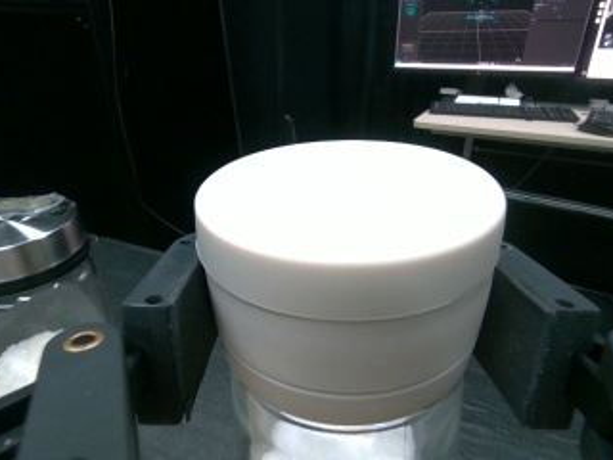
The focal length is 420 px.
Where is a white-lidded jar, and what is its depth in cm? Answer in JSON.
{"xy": [351, 288], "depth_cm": 6.2}
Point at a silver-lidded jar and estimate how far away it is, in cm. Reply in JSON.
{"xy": [6, 288], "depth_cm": 16.3}
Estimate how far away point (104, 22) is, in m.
1.129
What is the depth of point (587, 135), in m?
1.332
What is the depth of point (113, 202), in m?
1.332
